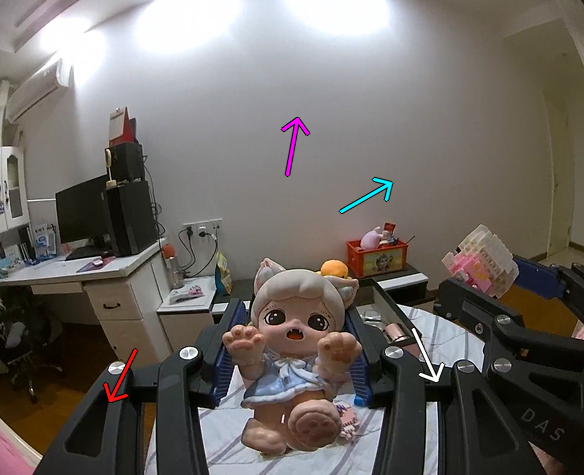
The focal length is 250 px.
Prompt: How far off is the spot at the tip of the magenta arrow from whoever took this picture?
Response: Roughly 133cm.

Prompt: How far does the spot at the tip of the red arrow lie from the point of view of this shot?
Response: Roughly 5cm.

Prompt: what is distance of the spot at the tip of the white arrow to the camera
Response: Roughly 6cm.

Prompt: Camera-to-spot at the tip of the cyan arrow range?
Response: Roughly 147cm.

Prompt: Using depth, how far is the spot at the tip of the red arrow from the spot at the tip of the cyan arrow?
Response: Roughly 162cm.

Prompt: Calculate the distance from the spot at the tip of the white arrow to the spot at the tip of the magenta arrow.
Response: Roughly 146cm.

